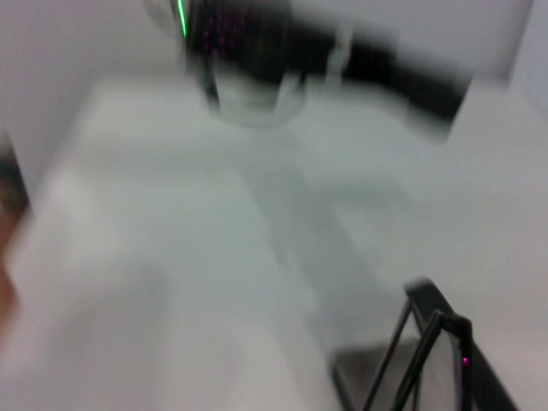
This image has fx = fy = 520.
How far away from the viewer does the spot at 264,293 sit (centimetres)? 38.3 cm
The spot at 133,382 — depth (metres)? 0.309 m
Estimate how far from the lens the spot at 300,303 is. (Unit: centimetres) 37.6 cm
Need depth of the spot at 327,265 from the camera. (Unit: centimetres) 41.1 cm
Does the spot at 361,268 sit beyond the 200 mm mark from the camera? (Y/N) Y
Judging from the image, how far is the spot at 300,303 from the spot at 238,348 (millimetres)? 60 mm
